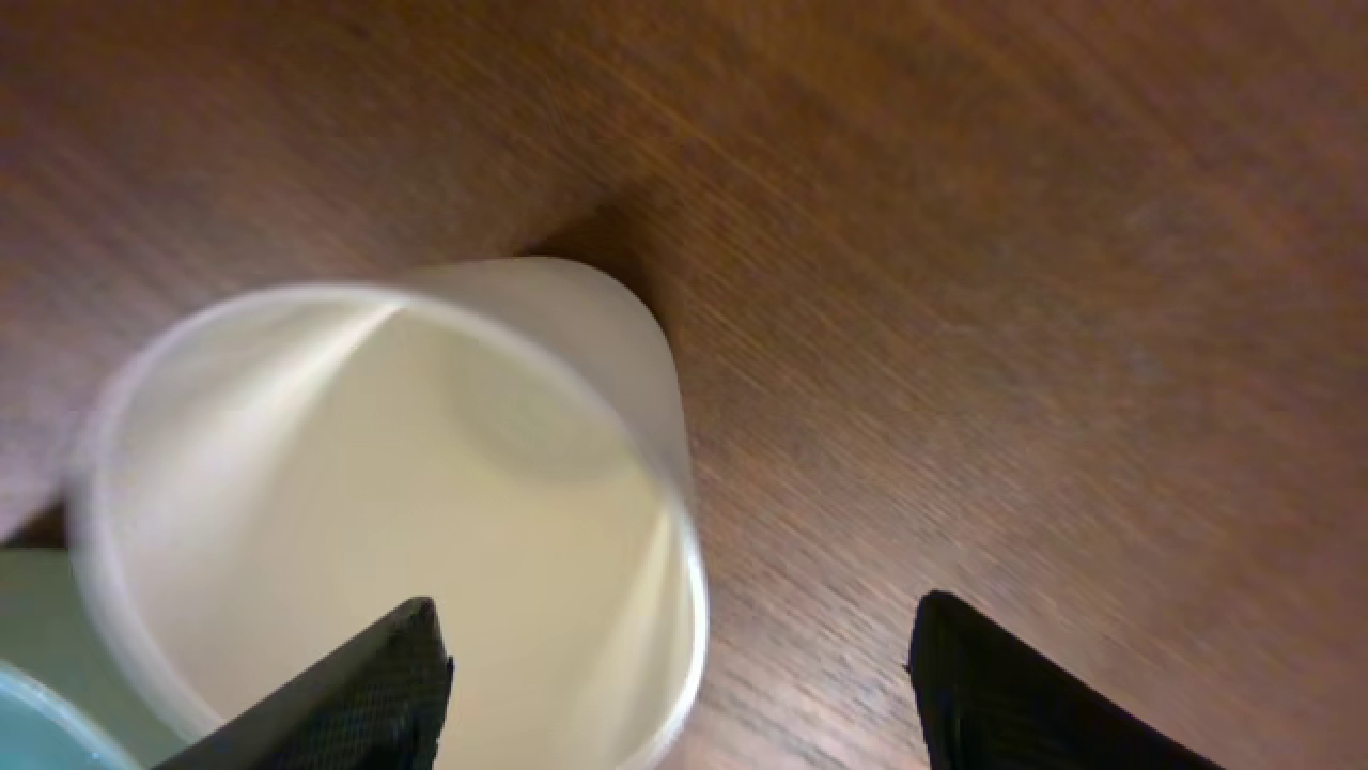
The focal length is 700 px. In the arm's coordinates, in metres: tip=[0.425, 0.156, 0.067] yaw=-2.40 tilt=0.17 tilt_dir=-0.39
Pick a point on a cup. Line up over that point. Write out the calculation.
Cup: pixel (473, 471)
Spot straight below the gripper: (705, 434)
Offset right in the picture ≈ -0.052 m
Offset up in the picture ≈ -0.005 m
Picture right, in the arm's axes = (cos(yaw), sin(yaw)) = (cos(-2.40), sin(-2.40)) = (-0.737, -0.675)
Picture up, in the arm's axes = (-sin(yaw), cos(yaw)) = (0.675, -0.737)
Move = offset right × picture right + offset up × picture up = -0.052 × (-0.737, -0.675) + (-0.005) × (0.675, -0.737) = (0.035, 0.039) m
New position = tip + move = (0.425, 0.156) + (0.035, 0.039) = (0.460, 0.195) m
Distance to move = √(0.035² + 0.039²) = 0.052 m
Lined up already (within 0.02 m)? 0.052 ≥ 0.02, so no
